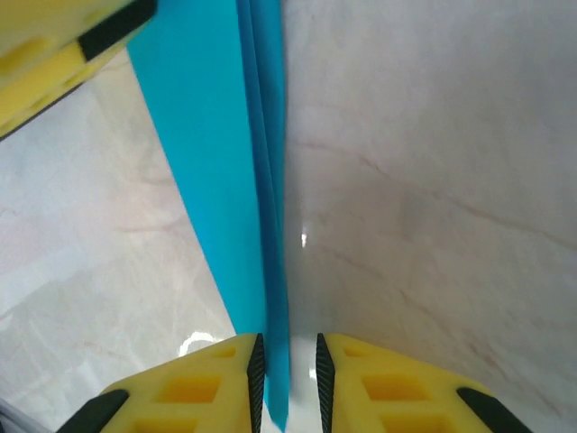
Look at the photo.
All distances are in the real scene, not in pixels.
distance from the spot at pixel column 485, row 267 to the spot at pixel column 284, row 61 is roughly 6 centimetres
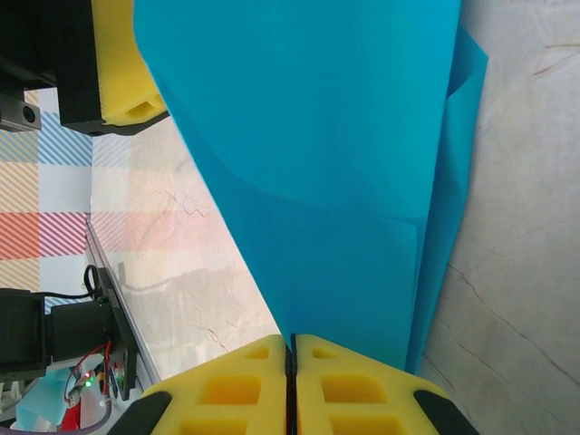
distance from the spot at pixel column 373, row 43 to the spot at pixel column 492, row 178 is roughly 4 centimetres
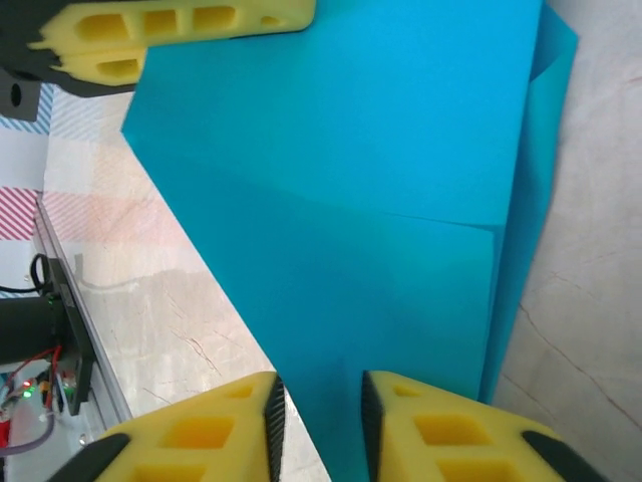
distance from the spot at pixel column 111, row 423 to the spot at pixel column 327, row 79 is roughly 30 centimetres
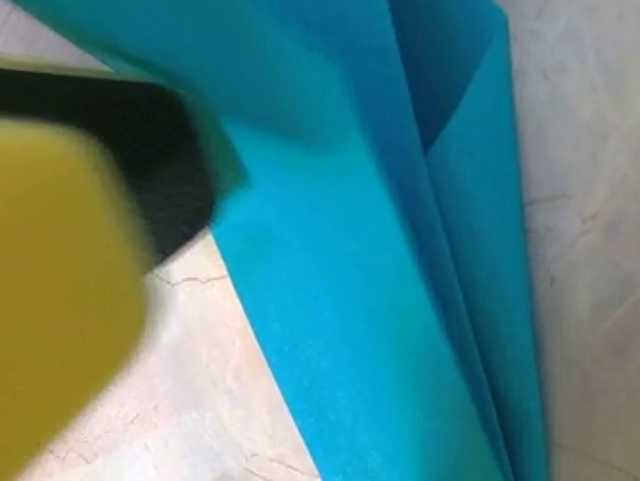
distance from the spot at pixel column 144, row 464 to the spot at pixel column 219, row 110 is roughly 10 centimetres
